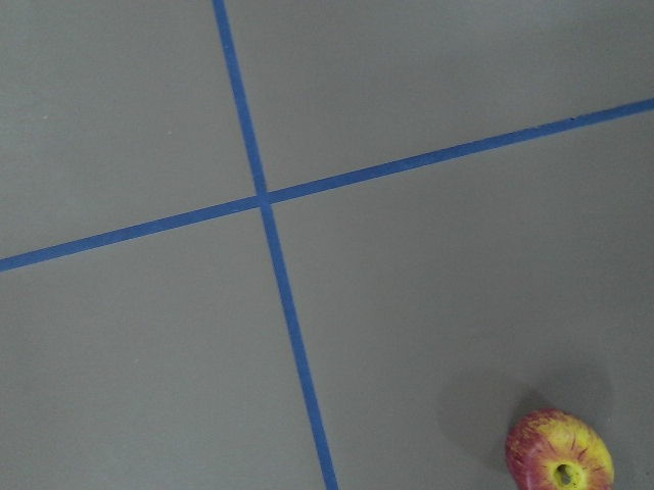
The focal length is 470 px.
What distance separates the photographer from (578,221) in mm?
395

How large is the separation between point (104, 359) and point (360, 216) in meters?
0.242

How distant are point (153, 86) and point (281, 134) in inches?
4.46

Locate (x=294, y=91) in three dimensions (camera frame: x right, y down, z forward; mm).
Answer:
(-27, -130, 395)

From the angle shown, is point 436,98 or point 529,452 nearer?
point 529,452

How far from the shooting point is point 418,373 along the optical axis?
39.2 cm

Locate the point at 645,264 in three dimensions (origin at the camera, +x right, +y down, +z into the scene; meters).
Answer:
(0.266, 0.015, 0.395)

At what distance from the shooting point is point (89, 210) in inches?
15.44

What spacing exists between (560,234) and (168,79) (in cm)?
35.1

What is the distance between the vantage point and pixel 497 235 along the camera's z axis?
15.53 inches

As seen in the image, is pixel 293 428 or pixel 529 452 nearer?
pixel 529 452

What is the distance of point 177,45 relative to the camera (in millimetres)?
394

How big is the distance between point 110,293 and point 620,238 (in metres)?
0.426

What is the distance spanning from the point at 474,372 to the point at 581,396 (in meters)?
0.092

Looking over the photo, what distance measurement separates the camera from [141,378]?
39.1cm

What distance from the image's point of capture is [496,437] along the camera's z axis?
39.1 centimetres

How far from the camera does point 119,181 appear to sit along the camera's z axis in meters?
0.393

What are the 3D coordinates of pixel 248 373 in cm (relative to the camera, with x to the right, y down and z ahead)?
(-6.4, 10.4, 39.1)

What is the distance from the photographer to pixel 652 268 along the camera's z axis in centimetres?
39.5

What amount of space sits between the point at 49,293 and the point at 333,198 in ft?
0.813

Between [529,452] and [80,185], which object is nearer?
[529,452]
